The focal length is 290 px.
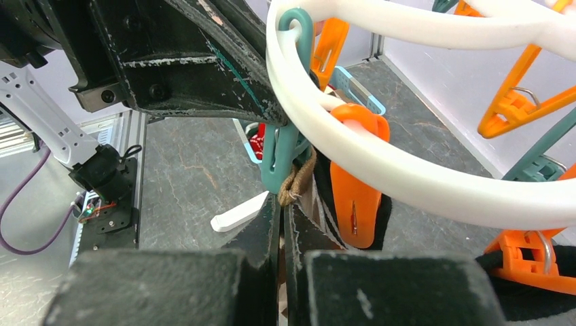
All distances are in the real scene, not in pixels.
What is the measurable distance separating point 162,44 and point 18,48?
0.551ft

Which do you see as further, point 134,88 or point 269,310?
point 134,88

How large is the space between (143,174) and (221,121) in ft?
0.761

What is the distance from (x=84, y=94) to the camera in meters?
0.128

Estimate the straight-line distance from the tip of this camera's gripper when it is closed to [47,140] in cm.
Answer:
51.5

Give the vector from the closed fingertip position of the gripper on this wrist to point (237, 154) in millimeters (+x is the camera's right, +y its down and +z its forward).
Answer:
(-114, -39, 544)

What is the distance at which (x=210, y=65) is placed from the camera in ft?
0.387

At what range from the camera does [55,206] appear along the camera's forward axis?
660mm

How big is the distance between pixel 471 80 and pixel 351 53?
1.307 feet

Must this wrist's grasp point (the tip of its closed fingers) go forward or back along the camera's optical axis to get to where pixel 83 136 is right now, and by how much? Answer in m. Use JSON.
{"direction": "forward", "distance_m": 0.374}

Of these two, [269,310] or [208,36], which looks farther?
[208,36]

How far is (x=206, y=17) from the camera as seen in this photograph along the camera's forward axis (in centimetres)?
10.4

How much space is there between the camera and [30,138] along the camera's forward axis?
0.831 m

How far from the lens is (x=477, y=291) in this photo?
31mm

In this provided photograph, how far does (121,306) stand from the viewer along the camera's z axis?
3.0cm

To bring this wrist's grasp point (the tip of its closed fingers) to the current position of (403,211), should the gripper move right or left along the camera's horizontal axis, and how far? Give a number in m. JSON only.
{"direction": "right", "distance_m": 0.219}

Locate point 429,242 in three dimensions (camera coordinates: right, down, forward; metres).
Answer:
(0.246, 0.134, 0.502)

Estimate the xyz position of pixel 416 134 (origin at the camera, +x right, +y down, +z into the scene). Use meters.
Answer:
(0.294, -0.068, 0.662)

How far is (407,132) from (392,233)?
26.2 cm

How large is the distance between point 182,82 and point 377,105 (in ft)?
1.789

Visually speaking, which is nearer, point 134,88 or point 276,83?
point 276,83

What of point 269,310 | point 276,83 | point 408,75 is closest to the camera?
point 269,310

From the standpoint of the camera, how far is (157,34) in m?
0.125

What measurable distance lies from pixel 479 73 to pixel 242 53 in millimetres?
625

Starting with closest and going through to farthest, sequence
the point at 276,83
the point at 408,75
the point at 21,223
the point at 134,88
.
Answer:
the point at 276,83, the point at 134,88, the point at 21,223, the point at 408,75

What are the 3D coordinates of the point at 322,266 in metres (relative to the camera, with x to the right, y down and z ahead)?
(0.004, 0.012, 0.033)

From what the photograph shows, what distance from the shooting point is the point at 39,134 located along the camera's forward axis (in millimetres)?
470
